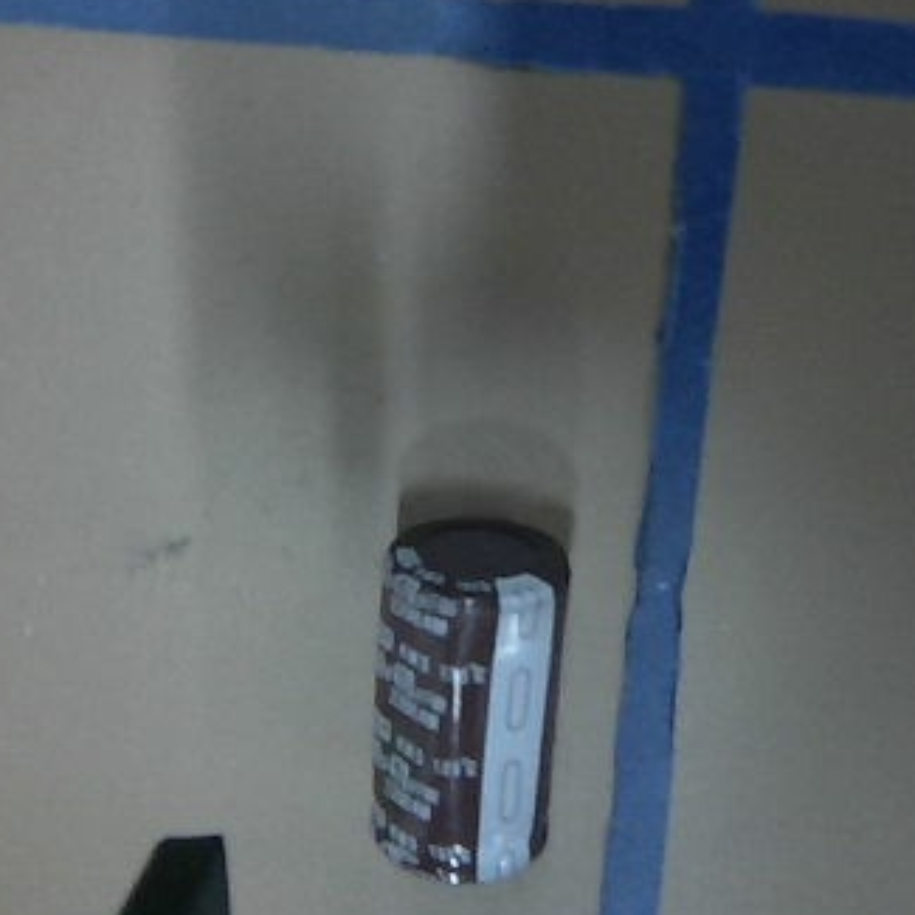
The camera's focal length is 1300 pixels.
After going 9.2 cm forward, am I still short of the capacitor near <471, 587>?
nope
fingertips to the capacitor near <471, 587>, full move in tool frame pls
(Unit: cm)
1.9 cm to the left / 2.5 cm up / 3.8 cm forward
